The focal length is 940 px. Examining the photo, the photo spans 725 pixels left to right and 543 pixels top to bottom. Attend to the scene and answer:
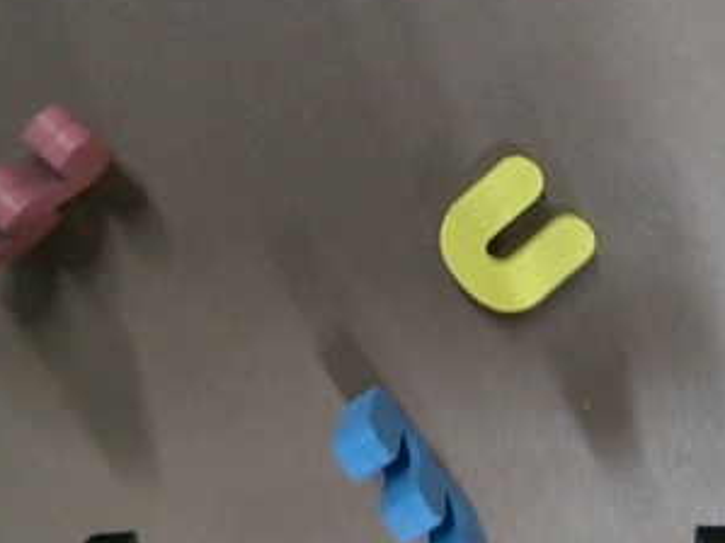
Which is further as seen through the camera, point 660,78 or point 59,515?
point 59,515

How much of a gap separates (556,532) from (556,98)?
0.275ft

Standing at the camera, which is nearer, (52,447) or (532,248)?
(532,248)

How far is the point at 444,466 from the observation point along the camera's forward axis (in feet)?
0.600

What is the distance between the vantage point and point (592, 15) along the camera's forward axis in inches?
6.42

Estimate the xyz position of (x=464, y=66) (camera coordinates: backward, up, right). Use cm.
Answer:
(-16.8, 3.7, 1.9)

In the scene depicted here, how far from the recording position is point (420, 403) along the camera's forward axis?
181mm

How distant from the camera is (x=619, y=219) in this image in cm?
17.0

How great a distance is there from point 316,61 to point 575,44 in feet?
0.155

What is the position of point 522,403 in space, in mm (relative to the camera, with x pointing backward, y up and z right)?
(-179, -25, 31)

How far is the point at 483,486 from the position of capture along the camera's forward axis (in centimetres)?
18.3

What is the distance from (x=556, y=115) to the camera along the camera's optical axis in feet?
0.549

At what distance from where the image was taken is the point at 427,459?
6.92 inches

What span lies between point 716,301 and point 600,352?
2.4cm

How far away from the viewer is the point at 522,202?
6.46 inches

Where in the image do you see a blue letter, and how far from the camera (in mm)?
[410,500], 162 mm

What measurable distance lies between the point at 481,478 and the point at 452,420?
0.042 ft
